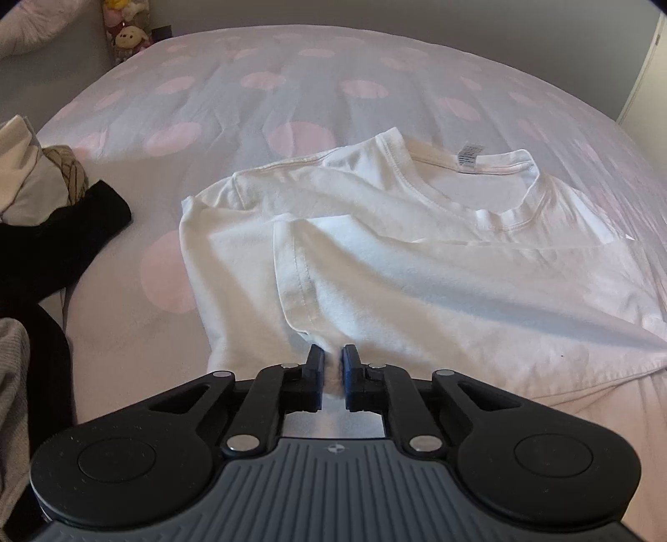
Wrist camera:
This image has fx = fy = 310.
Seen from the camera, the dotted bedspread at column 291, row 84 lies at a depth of 15.3 inches.
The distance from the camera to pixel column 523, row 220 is 10.6 inches.
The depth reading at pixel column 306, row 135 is 12.1 inches.
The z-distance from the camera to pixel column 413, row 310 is 7.3 inches.
